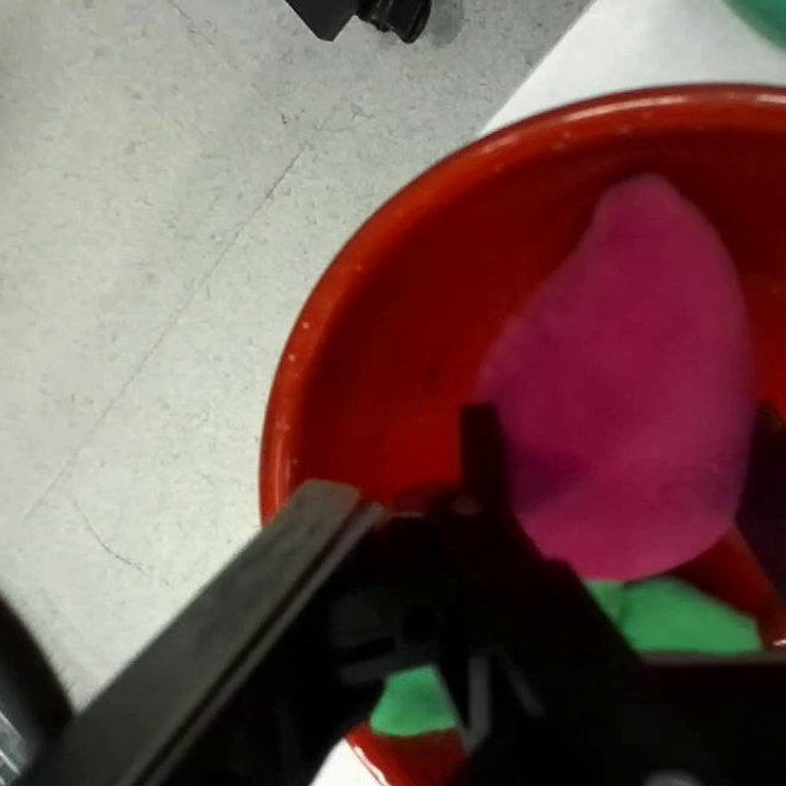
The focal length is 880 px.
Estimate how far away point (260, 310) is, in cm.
80.8
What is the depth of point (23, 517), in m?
0.976
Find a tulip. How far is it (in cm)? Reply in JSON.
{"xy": [631, 344], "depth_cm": 14.7}
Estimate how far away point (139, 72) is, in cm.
79.5
